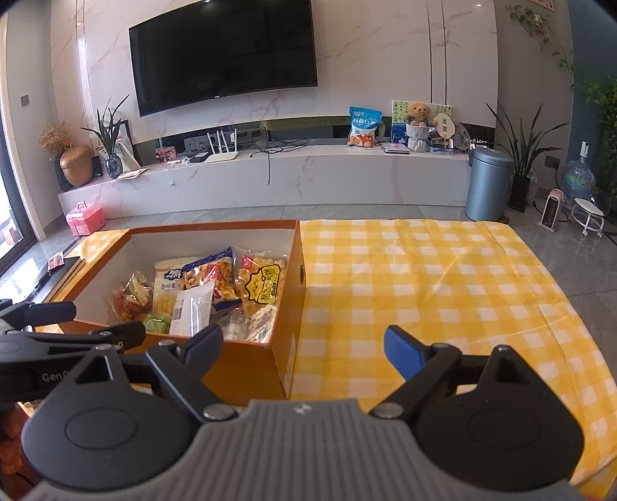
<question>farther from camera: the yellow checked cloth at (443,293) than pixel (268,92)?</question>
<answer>No.</answer>
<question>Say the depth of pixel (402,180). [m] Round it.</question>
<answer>1.56 m.</answer>
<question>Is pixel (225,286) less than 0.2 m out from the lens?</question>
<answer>No.</answer>
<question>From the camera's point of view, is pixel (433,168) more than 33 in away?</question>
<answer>Yes.</answer>
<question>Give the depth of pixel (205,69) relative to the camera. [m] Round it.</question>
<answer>1.40 m.</answer>
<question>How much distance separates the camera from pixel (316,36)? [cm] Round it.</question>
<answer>133 cm.</answer>
